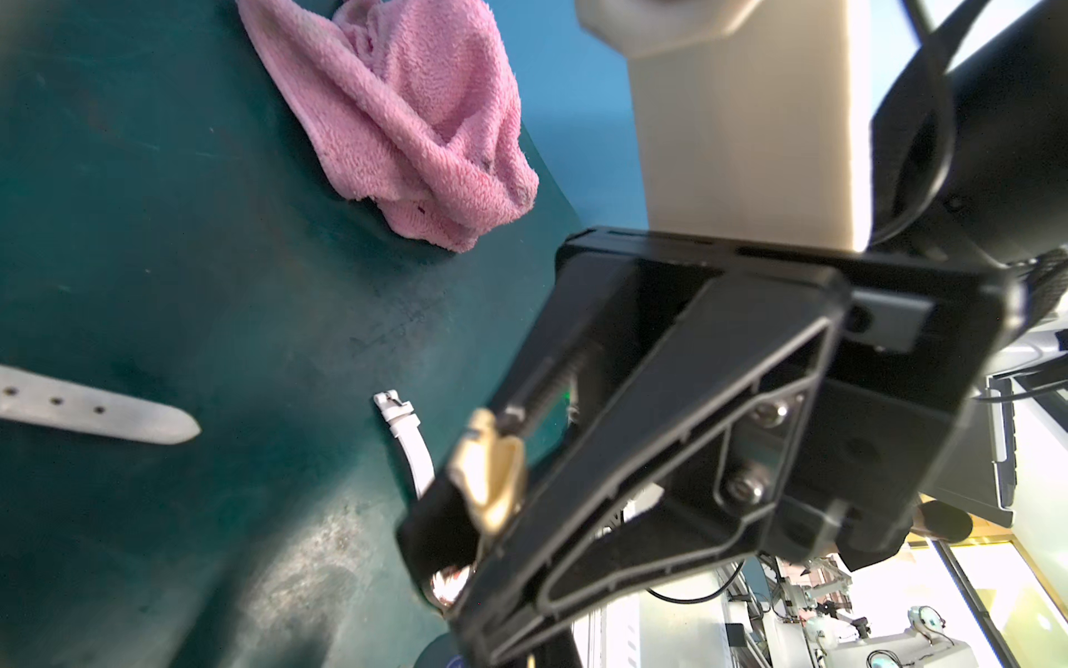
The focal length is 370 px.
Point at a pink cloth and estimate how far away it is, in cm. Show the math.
Pixel: (435, 61)
Edge pixels: (313, 146), (501, 41)
Size in the image = sqrt((501 - 313)**2 + (146 - 41)**2) = 215 px
True size ~ 10.1 cm
Distance from the camera = focal length * true size / size in the image = 370 * 10.1 / 215 = 17.4 cm
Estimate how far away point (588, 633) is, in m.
0.246
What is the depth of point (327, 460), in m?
0.135
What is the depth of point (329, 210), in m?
0.167
